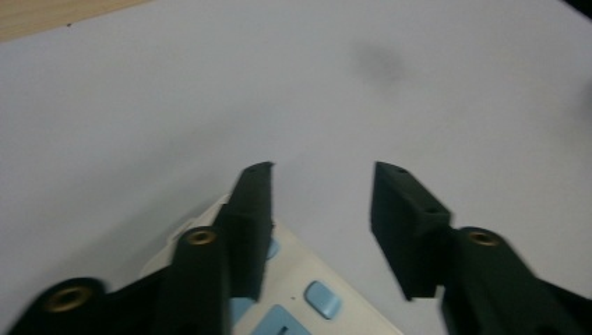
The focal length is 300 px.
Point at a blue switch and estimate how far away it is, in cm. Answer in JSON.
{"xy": [321, 298], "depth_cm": 15.5}
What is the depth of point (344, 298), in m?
0.159
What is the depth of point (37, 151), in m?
0.179
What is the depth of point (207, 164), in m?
0.202
